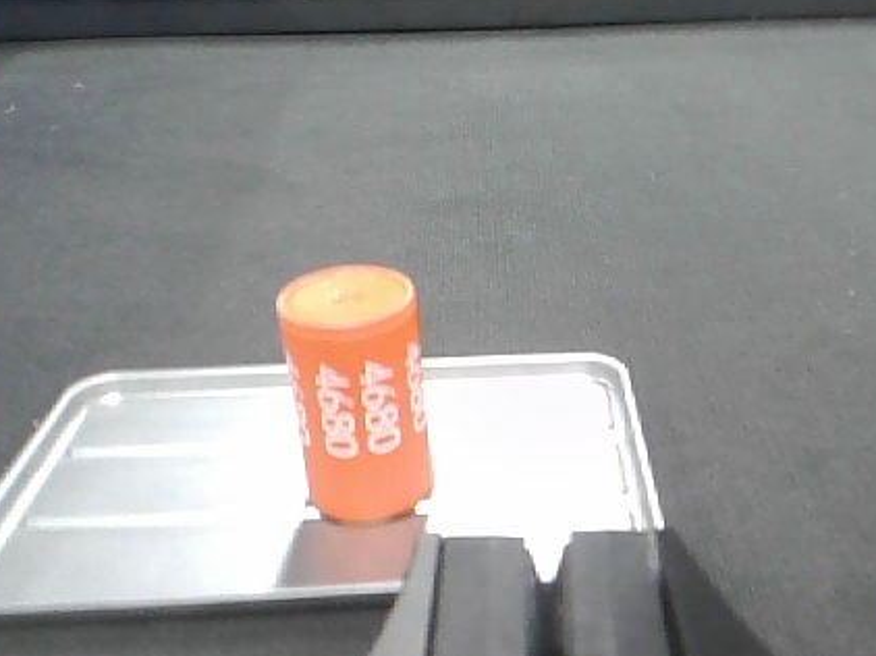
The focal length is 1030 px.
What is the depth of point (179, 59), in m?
0.943
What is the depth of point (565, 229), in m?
0.599
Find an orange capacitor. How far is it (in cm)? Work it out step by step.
Position in the image: (349, 318)
Edges: (341, 265), (378, 520)
Span in pixels = sqrt((378 - 341)**2 + (520 - 265)**2) = 258 px
Real span ~ 9.1 cm
Distance = focal length * real span / span in pixels = 1030 * 9.1 / 258 = 36.3 cm
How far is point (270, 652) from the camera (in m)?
0.316
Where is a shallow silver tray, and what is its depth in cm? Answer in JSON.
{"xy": [154, 495], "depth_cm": 38.3}
